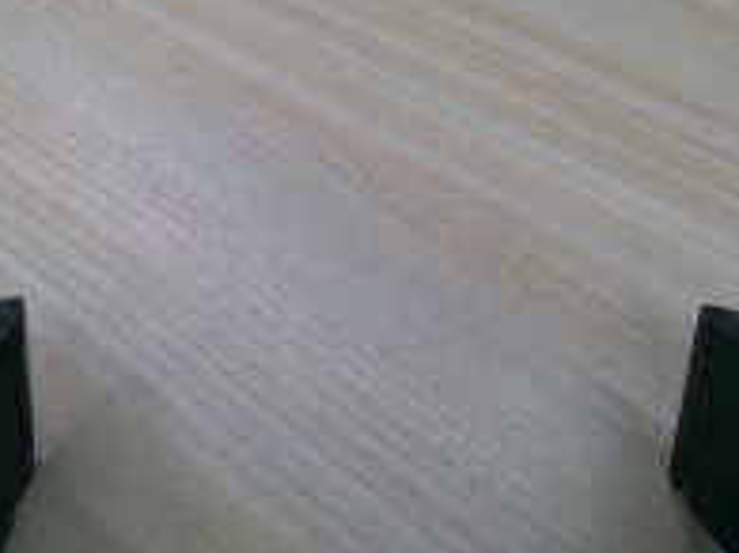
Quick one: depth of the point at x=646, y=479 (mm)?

108

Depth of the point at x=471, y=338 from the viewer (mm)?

115

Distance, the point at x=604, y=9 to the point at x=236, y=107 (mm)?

67

